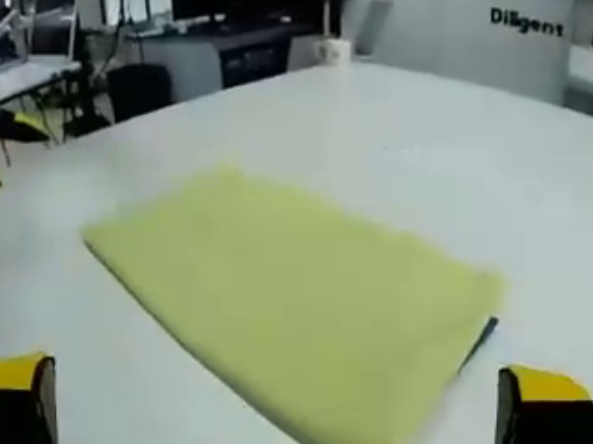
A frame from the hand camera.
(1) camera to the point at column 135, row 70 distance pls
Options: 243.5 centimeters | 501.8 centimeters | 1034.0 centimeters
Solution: 243.5 centimeters
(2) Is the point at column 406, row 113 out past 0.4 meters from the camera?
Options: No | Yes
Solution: Yes
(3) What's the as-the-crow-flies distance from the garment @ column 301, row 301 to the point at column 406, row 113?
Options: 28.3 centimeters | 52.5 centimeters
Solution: 52.5 centimeters
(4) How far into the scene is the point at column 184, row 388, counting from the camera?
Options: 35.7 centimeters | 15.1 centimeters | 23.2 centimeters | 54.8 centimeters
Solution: 23.2 centimeters
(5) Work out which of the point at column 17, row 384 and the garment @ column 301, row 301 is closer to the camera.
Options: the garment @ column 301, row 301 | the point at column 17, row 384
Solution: the point at column 17, row 384
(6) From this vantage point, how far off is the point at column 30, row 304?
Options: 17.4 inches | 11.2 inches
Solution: 11.2 inches
